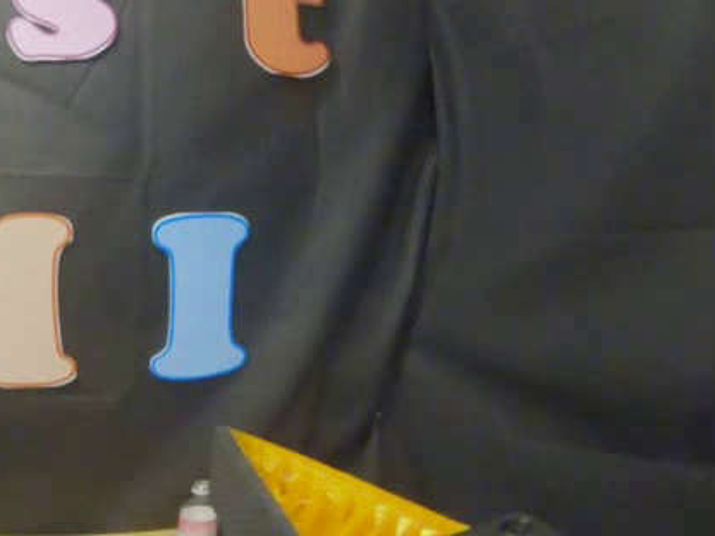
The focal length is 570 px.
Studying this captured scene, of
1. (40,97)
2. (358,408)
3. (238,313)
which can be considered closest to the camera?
(40,97)

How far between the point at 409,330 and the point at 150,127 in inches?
25.62

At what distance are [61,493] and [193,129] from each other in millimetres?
742

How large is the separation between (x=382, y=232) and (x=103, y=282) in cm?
51.3

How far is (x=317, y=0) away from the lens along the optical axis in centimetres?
96.5

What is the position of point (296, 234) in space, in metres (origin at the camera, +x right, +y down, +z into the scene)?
(-0.107, -0.066, 0.964)

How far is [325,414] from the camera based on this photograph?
1043 millimetres

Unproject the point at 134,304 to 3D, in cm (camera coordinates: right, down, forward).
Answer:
(-34.8, 7.1, 82.2)

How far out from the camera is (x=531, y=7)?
88.5cm

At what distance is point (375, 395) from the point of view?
1.088 m

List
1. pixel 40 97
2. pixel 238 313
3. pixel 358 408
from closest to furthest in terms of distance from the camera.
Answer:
pixel 40 97
pixel 238 313
pixel 358 408

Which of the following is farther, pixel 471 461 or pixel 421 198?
pixel 421 198

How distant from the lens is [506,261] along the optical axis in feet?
3.109

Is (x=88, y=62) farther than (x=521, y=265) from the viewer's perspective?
No

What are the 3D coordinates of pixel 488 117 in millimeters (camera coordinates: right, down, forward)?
(263, -289, 982)

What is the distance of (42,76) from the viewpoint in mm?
729

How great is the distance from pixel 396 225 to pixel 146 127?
505 mm

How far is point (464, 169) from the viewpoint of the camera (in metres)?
1.026

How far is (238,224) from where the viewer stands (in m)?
0.897

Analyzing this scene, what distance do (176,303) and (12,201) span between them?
32.3cm

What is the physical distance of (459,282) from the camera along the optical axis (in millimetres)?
1021

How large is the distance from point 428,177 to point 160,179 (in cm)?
52.3

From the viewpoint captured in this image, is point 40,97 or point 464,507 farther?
point 464,507
